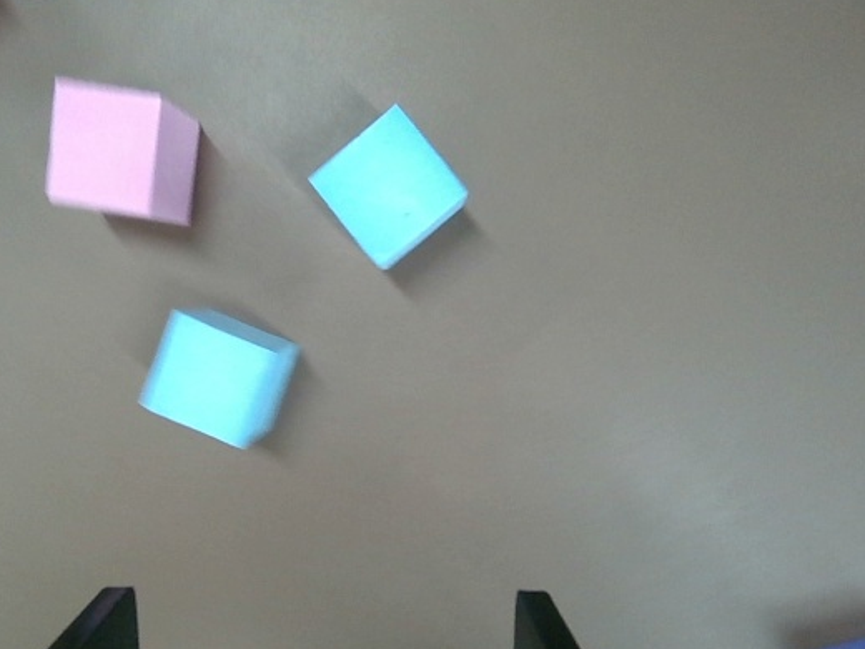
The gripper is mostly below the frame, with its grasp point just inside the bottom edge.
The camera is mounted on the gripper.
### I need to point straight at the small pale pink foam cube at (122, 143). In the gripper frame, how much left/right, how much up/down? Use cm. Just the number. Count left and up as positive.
(12.2, 17.5)

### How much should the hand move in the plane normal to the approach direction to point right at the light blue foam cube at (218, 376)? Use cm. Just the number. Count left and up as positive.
(7.2, 4.8)

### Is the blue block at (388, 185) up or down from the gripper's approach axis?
up

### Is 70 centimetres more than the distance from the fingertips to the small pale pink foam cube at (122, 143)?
yes

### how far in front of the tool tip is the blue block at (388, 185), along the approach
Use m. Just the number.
0.187

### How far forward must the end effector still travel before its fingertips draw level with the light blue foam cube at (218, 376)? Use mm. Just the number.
201

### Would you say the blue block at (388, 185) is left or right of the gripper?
right

